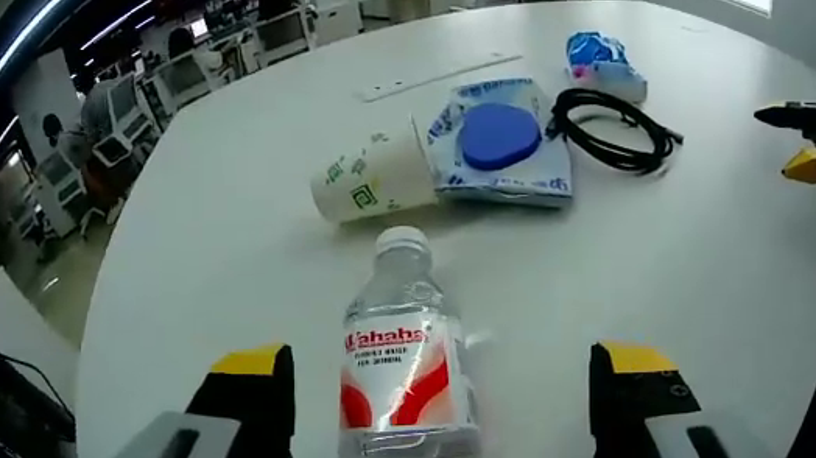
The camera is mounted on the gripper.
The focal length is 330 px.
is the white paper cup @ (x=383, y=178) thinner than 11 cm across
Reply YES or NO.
YES
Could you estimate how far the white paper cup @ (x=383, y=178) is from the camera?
around 22.2 cm
